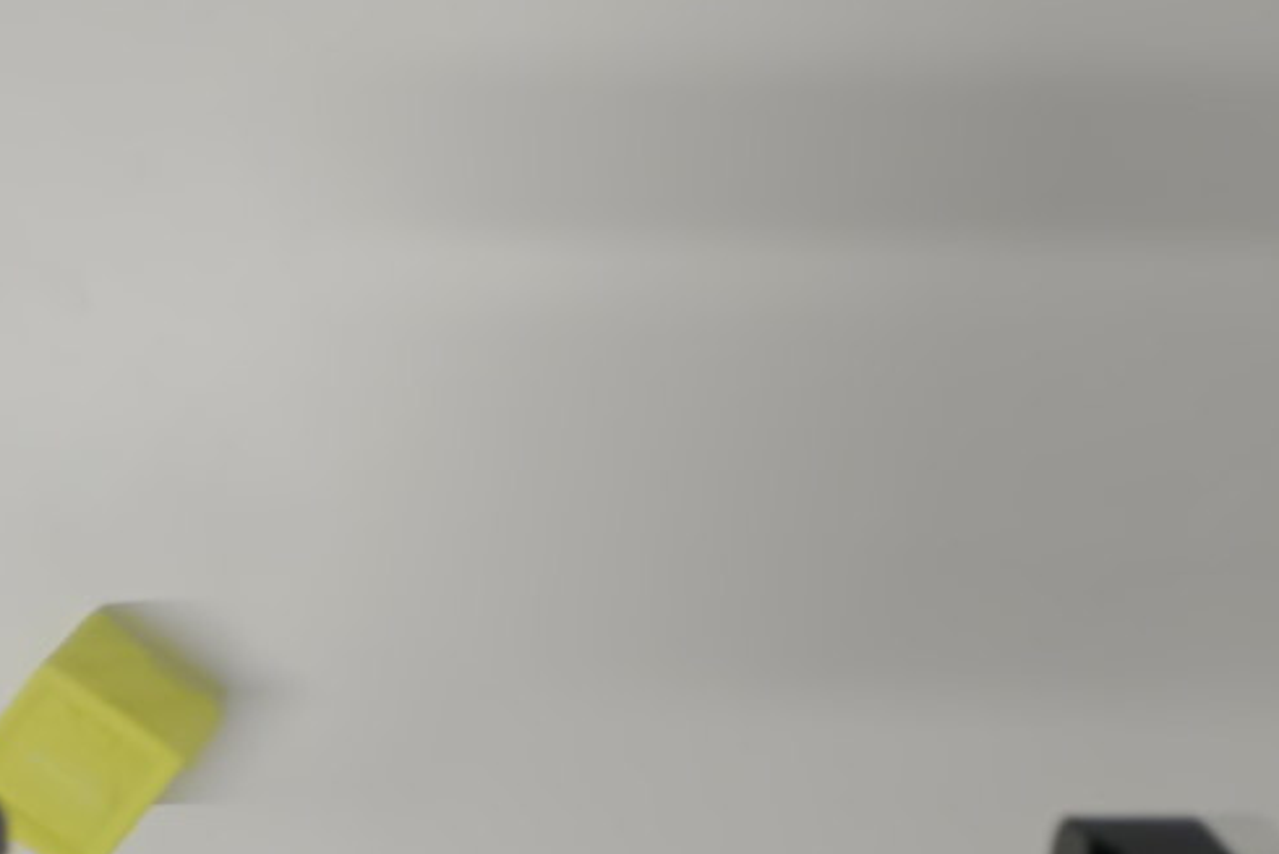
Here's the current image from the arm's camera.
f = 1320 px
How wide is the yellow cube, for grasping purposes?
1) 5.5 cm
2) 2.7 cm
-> 1) 5.5 cm
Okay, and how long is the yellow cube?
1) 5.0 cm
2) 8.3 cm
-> 2) 8.3 cm
